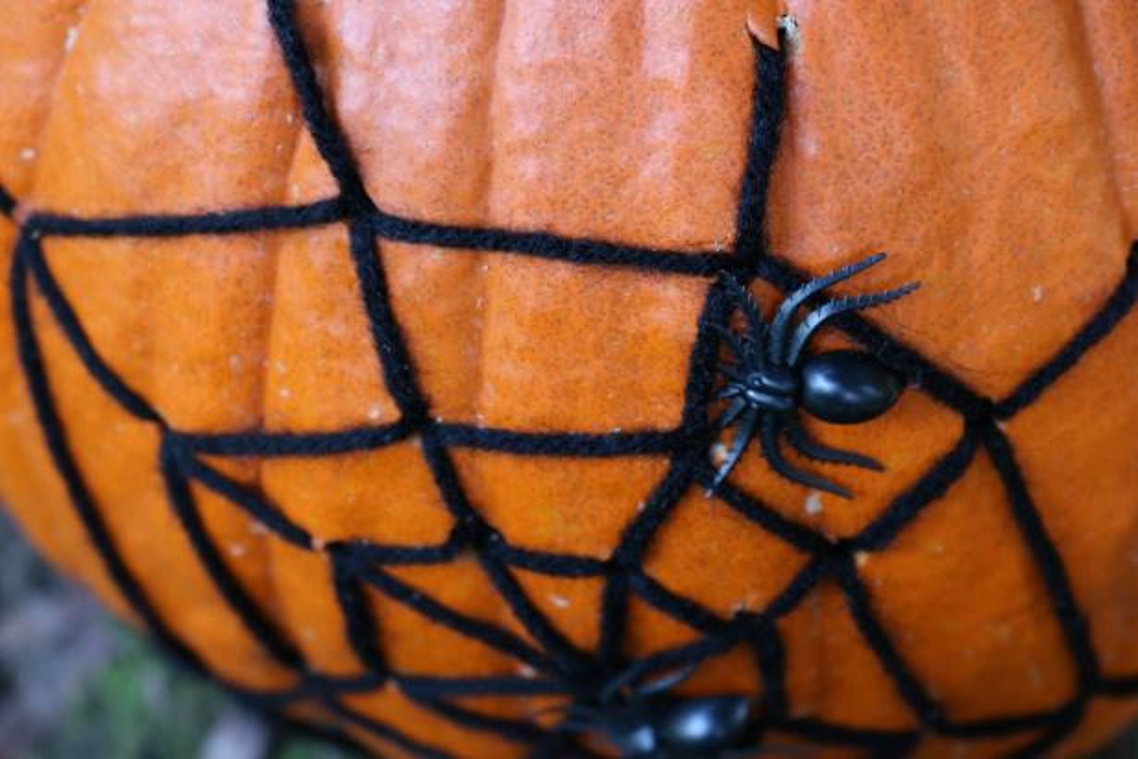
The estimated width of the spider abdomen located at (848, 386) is 1.3 centimetres.
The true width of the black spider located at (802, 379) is 4.6 centimetres.
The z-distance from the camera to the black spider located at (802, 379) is 35.4 centimetres.
